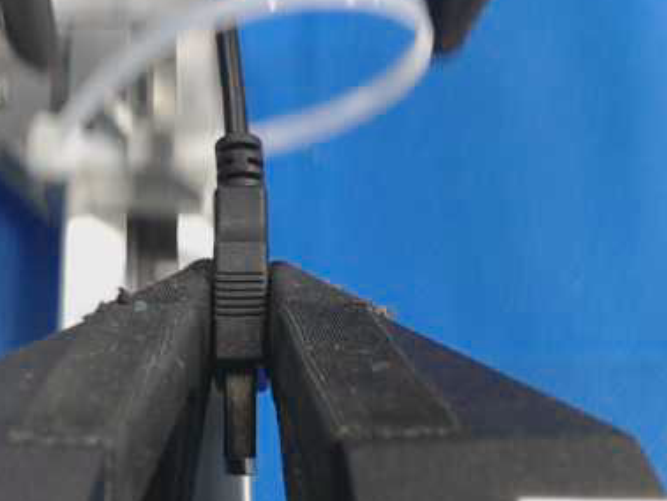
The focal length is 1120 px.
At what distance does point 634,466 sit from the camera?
0.242 feet

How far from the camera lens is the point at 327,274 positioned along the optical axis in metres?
0.214

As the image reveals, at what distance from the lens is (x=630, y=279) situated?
0.732 feet

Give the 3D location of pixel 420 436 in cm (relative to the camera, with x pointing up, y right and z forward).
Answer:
(-1.3, 0.6, 7.8)

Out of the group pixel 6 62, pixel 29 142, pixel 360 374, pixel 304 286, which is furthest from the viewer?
pixel 6 62

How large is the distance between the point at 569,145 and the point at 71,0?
10.4 cm

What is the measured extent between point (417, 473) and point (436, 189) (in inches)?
6.15

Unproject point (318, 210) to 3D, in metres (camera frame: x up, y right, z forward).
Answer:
(0.008, -0.003, 0.220)

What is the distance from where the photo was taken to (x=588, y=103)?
24.1 cm

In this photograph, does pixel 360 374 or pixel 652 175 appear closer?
pixel 360 374

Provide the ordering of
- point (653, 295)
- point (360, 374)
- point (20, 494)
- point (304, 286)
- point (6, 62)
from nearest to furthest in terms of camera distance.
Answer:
point (20, 494) < point (360, 374) < point (304, 286) < point (6, 62) < point (653, 295)

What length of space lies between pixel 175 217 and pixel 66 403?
4.04 inches

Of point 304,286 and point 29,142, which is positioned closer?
point 304,286

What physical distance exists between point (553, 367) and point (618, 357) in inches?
0.51

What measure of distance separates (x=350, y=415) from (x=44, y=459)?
0.023 metres

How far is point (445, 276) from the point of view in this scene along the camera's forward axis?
21.7 cm

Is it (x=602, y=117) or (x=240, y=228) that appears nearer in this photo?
(x=240, y=228)

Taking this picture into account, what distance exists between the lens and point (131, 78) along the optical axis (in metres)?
0.189

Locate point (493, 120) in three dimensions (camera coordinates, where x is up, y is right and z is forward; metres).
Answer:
(0.027, 0.033, 0.236)

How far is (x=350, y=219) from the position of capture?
22.0 cm

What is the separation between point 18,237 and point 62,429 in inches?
5.38

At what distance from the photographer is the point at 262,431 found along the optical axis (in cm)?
19.7

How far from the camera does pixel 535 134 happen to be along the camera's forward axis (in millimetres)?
235
